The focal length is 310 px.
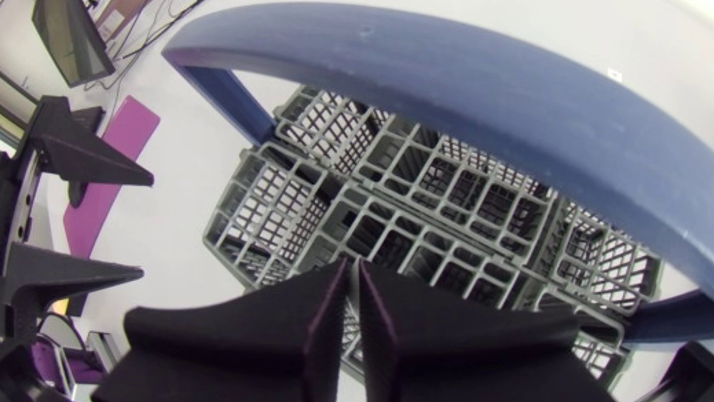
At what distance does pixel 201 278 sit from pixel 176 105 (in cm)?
31.0

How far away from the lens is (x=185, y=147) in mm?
392

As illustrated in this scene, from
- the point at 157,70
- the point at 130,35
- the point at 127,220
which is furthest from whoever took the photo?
the point at 130,35

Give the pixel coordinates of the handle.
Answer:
[478, 75]

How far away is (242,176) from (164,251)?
25.8cm

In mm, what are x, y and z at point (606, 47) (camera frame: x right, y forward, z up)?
(291, 244, 173)

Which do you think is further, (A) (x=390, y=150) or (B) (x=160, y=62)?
(B) (x=160, y=62)

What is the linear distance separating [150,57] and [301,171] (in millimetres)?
723

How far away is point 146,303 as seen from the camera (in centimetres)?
32.3

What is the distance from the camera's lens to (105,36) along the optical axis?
1.23m

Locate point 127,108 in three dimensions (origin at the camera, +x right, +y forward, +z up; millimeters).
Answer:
(-503, 526, 195)

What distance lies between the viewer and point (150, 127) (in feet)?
1.47

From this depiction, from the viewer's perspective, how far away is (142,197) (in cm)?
39.2

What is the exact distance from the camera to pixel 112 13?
1.20 meters

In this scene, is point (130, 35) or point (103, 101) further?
point (130, 35)

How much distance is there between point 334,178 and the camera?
0.16 m

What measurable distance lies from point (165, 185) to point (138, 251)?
10.4 cm

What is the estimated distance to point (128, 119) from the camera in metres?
0.50
